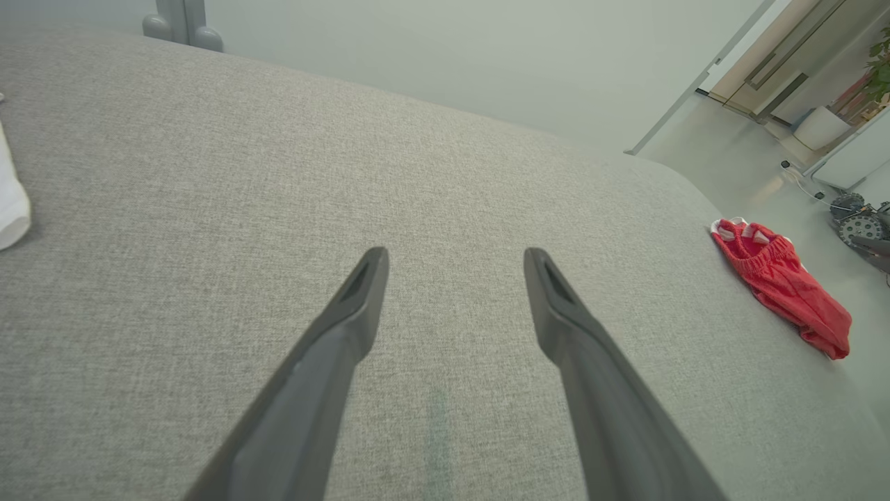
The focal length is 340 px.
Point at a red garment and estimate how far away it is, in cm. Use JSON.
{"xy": [785, 285], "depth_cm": 33.7}
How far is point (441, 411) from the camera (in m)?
0.162
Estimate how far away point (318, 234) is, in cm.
19.3
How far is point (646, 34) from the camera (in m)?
0.596
